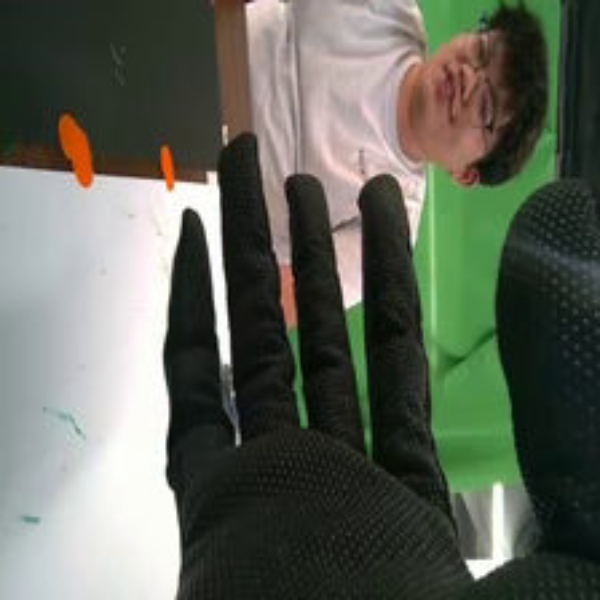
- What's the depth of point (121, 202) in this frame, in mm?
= 194
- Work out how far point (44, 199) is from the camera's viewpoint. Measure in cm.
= 14.5
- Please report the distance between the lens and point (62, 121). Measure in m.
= 0.155
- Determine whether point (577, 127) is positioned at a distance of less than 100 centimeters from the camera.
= No
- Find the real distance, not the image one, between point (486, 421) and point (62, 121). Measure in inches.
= 59.8
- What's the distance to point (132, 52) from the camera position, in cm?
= 20.9
